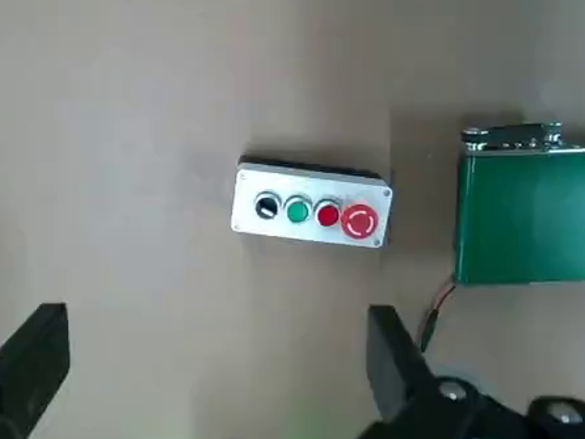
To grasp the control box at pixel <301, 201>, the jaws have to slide right.
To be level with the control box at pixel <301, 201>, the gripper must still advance 0.389 m.
